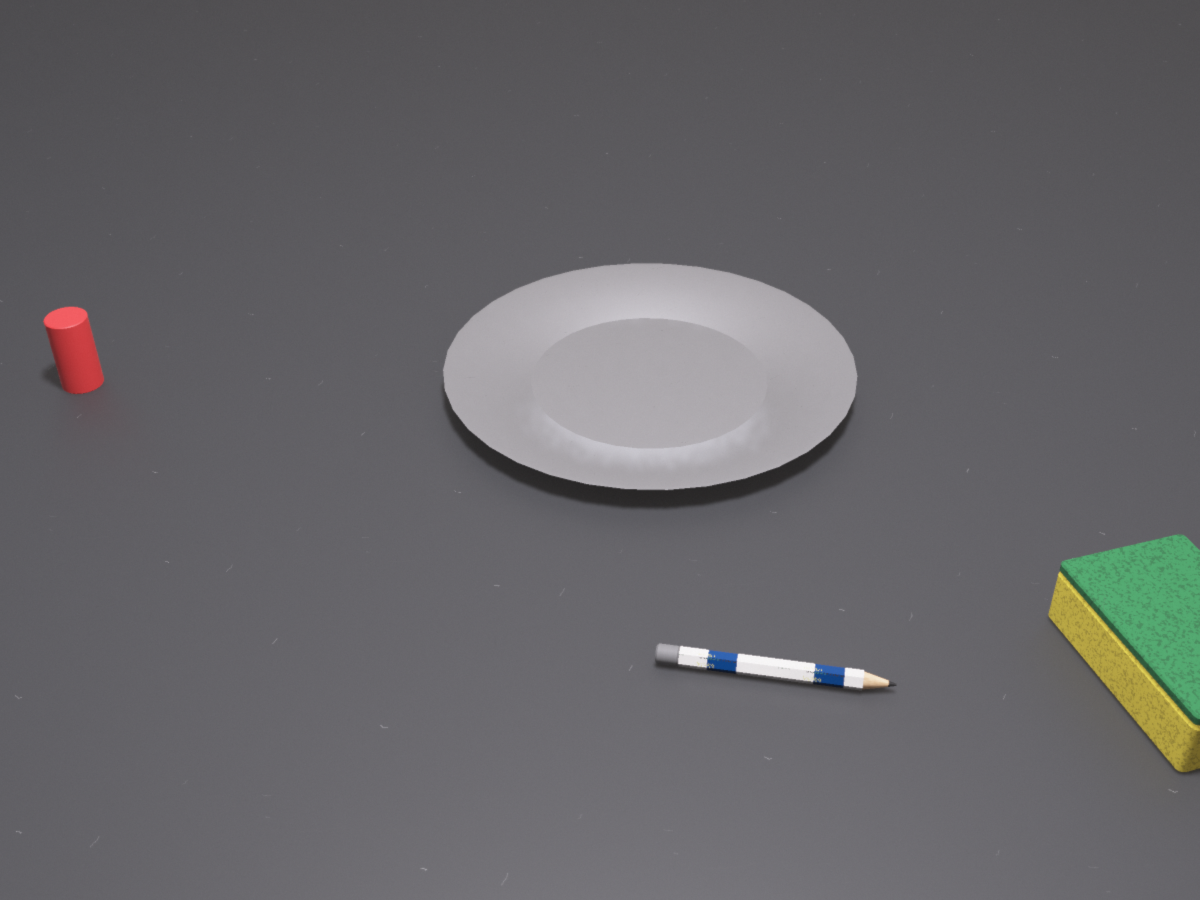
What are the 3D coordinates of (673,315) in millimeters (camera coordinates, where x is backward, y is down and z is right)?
(-968, -93, 51)

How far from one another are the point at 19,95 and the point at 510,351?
2.205 ft

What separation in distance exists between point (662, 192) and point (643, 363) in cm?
26.2

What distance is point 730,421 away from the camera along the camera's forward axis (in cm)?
86.8

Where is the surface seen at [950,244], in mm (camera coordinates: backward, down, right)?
(-1059, -156, 265)

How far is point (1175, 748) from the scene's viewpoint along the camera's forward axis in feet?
2.11

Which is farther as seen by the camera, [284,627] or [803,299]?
[803,299]

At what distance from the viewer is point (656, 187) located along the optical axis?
1.14m

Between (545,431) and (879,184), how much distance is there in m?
0.44

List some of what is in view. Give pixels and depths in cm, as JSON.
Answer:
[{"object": "cylinder", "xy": [74, 350], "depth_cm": 88.6}]

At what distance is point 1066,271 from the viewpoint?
1025 mm

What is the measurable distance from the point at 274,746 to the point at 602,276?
0.45m

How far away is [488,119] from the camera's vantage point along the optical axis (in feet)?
4.12

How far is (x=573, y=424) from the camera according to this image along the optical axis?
866mm

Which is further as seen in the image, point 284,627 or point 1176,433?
point 1176,433

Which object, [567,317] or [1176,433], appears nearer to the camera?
[1176,433]

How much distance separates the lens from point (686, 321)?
96.4 cm

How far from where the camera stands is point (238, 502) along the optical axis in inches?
32.00
